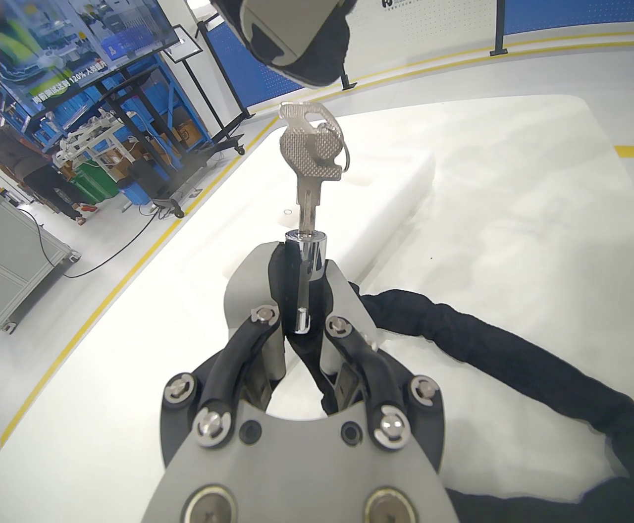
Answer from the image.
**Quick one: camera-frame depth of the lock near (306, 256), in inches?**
4.3

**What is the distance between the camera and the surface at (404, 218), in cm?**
26.5

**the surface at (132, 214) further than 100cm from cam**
yep

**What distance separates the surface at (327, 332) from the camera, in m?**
0.087

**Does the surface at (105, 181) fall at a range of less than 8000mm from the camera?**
yep

